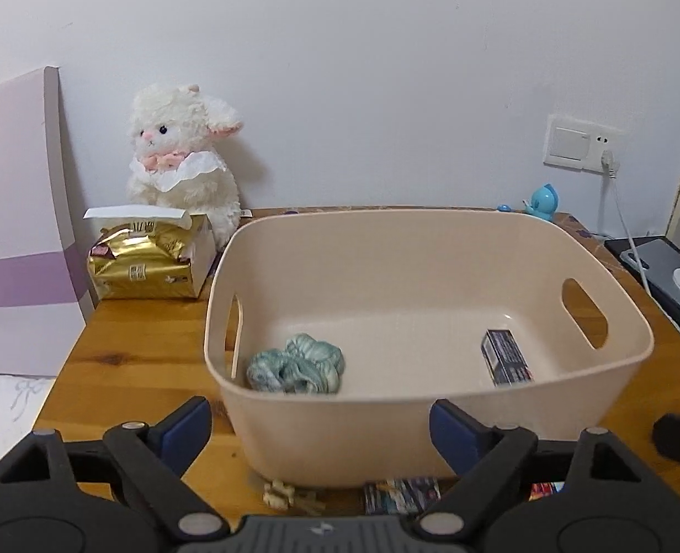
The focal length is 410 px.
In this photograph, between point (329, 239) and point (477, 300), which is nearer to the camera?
point (329, 239)

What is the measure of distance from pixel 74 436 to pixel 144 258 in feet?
0.708

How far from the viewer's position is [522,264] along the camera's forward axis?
386mm

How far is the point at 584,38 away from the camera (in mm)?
512

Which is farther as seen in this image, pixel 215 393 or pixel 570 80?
pixel 570 80

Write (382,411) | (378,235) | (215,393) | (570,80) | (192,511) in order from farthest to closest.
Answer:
(570,80)
(378,235)
(215,393)
(382,411)
(192,511)

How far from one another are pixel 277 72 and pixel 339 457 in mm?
516

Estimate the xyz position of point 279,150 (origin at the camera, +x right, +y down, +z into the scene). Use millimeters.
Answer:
(-90, -192, 603)

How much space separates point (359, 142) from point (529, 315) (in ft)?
1.184

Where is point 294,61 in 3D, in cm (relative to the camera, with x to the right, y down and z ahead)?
(-6.2, -30.8, 53.0)

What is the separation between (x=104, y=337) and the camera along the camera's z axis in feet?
1.292

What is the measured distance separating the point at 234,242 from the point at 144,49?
0.407 metres

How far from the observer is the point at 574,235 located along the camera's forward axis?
60.7cm

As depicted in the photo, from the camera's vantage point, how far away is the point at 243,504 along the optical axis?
0.824 ft

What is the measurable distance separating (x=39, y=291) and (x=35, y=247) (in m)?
0.080

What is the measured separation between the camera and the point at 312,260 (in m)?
0.373

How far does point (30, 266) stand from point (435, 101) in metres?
0.700

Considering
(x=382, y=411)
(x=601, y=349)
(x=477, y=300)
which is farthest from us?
(x=477, y=300)

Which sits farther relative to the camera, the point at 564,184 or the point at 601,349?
the point at 564,184

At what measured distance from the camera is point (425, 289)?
1.319 ft

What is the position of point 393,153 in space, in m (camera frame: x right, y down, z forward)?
(0.084, -0.191, 0.620)

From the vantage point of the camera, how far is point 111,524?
0.050 meters

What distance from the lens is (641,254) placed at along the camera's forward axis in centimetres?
62.4
